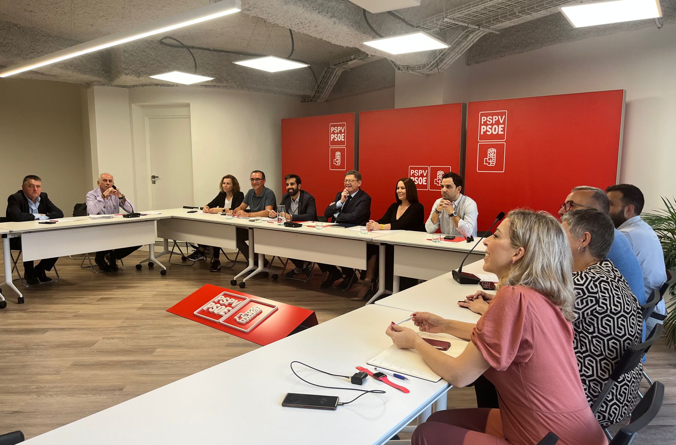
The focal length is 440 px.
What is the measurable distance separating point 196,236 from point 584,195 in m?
4.51

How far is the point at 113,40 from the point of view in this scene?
13.1ft

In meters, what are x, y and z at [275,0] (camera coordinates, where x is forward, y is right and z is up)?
(3.66, -0.52, 1.84)

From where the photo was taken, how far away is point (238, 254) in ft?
21.1

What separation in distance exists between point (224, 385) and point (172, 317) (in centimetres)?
290

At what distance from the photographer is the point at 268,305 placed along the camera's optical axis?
2.57m

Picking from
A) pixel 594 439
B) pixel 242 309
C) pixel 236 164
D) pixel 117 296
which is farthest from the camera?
pixel 236 164

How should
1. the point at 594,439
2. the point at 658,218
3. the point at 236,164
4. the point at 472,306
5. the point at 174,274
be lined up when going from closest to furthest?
the point at 594,439 < the point at 472,306 < the point at 658,218 < the point at 174,274 < the point at 236,164

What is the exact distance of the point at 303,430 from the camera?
1.18 metres

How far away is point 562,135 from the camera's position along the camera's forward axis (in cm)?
489

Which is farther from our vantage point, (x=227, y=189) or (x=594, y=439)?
(x=227, y=189)

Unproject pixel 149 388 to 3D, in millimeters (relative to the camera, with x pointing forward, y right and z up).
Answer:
(2746, -1171, -1031)

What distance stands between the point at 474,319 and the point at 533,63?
4659 millimetres

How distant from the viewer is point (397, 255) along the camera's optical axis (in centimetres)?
408

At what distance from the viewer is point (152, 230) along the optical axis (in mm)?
5742

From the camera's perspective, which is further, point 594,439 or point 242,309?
point 242,309

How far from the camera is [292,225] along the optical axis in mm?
4805

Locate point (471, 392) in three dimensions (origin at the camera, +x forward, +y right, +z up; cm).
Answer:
(278, 84, -107)

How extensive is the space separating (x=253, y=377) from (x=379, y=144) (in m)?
5.24

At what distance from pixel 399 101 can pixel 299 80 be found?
7.11ft

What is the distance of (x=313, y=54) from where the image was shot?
725cm

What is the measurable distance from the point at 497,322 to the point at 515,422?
329mm

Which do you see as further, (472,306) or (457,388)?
(457,388)
